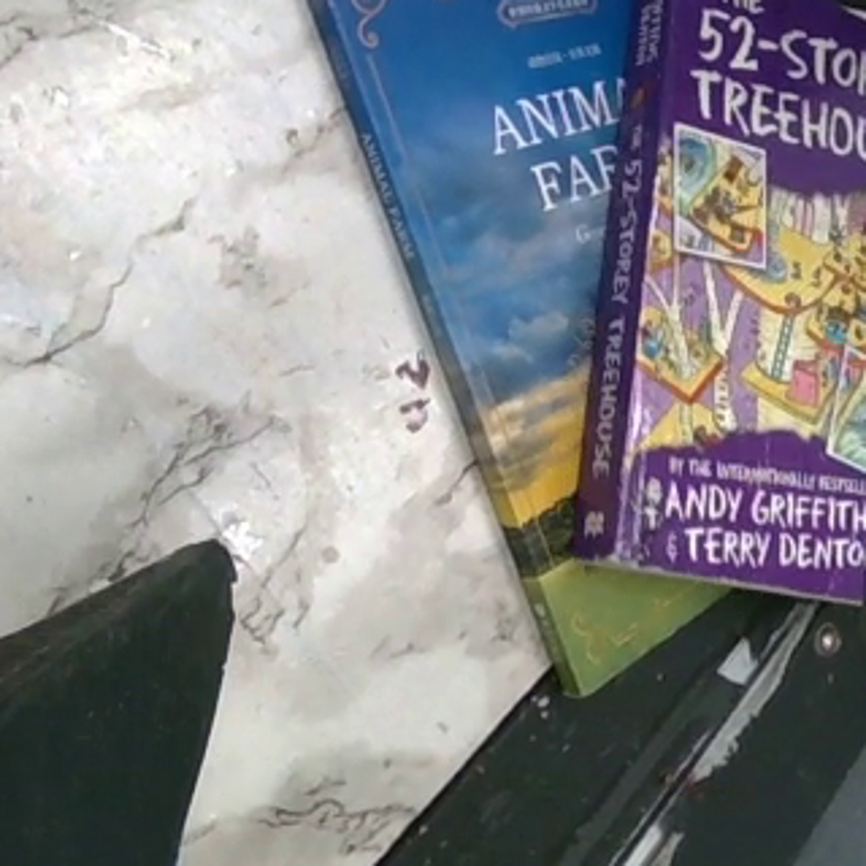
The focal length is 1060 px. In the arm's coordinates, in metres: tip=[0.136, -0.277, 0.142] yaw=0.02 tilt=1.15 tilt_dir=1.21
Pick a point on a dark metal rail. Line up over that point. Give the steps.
Dark metal rail: pixel (612, 859)
Where the gripper would land: (209, 576)
Gap right in the image ~ 0.126 m
Gap up in the image ~ -0.084 m
Image right, in the arm's axes = (cos(yaw), sin(yaw)) = (cos(0.02), sin(0.02)) = (1.000, 0.020)
Image up, in the arm's axes = (-sin(yaw), cos(yaw)) = (-0.020, 1.000)
Move = gap right * image right + gap up * image up = 0.126 * (1.000, 0.020) + (-0.084) * (-0.020, 1.000) = (0.128, -0.081) m
New position = tip + move = (0.136, -0.277) + (0.128, -0.081) = (0.264, -0.358) m
Length of the move = sqrt(0.128**2 + (-0.081)**2) = 0.151 m
Lined up before the move (within 0.02 m)? 0.151 >= 0.02, so no
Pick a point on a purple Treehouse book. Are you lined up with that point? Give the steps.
Purple Treehouse book: pixel (788, 290)
Where the gripper would land: (209, 576)
Gap right in the image ~ 0.167 m
Gap up in the image ~ 0.092 m
Image right, in the arm's axes = (cos(yaw), sin(yaw)) = (cos(0.02), sin(0.02)) = (1.000, 0.020)
Image up, in the arm's axes = (-sin(yaw), cos(yaw)) = (-0.020, 1.000)
Move = gap right * image right + gap up * image up = 0.167 * (1.000, 0.020) + 0.092 * (-0.020, 1.000) = (0.165, 0.095) m
New position = tip + move = (0.136, -0.277) + (0.165, 0.095) = (0.301, -0.182) m
Length of the move = sqrt(0.165**2 + 0.095**2) = 0.190 m
Lined up (within 0.02 m)? 0.190 >= 0.02, so no
